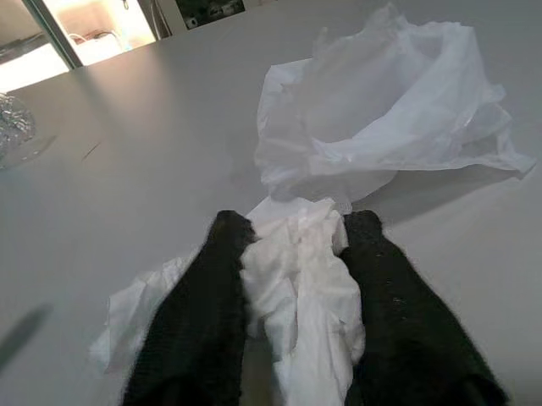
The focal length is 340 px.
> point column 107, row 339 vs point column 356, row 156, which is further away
point column 356, row 156
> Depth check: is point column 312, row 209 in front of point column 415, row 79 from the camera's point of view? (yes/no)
yes
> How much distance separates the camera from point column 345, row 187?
118 mm
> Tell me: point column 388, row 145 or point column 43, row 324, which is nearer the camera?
point column 388, row 145
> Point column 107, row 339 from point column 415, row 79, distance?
136 mm
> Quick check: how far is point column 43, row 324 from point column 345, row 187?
125 mm
